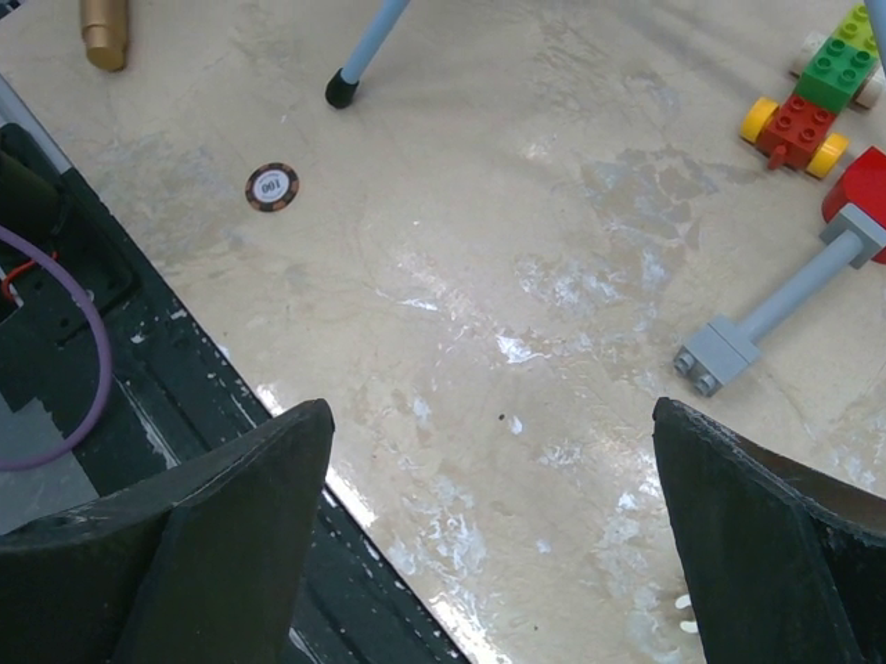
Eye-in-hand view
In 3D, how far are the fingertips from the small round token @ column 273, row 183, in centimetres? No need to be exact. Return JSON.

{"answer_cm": 36}

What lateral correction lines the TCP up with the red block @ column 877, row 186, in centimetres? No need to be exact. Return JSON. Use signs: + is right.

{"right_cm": 23}

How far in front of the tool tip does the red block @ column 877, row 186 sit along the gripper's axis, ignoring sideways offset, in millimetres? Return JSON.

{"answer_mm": 221}

